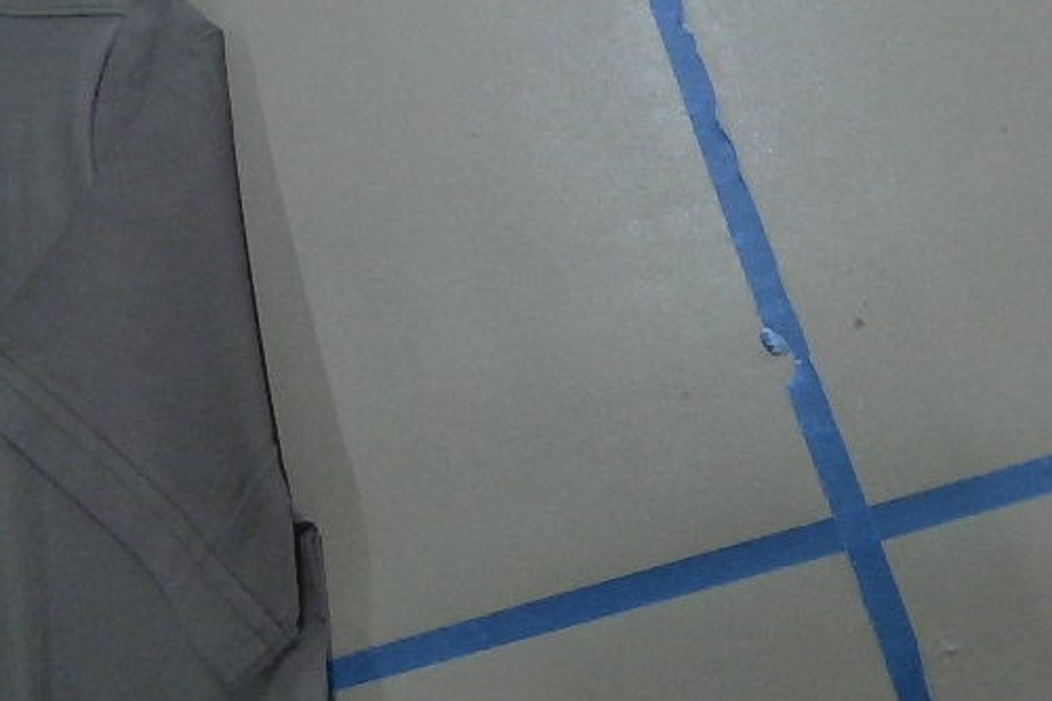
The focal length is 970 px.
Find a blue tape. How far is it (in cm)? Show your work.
Location: (811, 542)
Edge pixels: (332, 674), (837, 535)
Size in the image = √((837 − 332)² + (674 − 535)²) = 524 px
Real size ≈ 15.7 cm
Distance from the camera = focal length × real size ÷ size in the image = 970 × 15.7 ÷ 524 = 29.1 cm
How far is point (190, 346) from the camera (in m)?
0.335
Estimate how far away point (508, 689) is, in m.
0.290
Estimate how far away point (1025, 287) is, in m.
0.285
